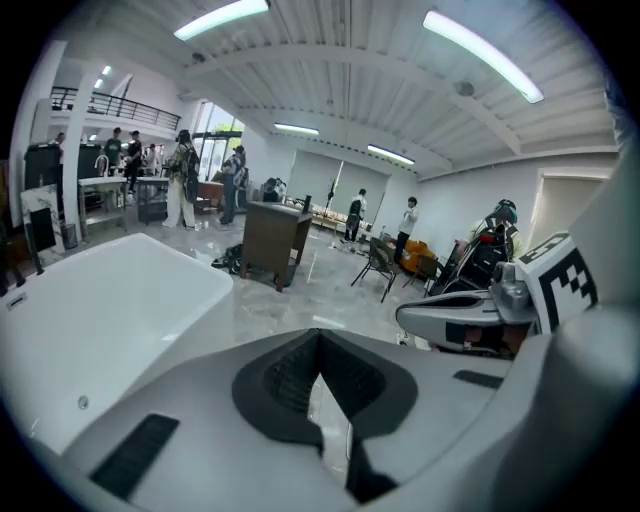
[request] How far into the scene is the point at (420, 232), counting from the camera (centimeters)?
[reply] Approximately 365.7 centimeters.
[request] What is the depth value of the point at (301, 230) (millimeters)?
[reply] The camera is 1895 millimeters from the point at (301, 230).
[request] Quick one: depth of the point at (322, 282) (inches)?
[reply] 71.3 inches, roughly.
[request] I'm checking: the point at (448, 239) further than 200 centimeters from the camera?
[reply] Yes
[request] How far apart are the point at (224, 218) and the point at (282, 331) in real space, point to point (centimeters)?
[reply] About 277.0 centimeters, straight-line.
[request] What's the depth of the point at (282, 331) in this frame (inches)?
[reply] The point at (282, 331) sits about 39.2 inches away.
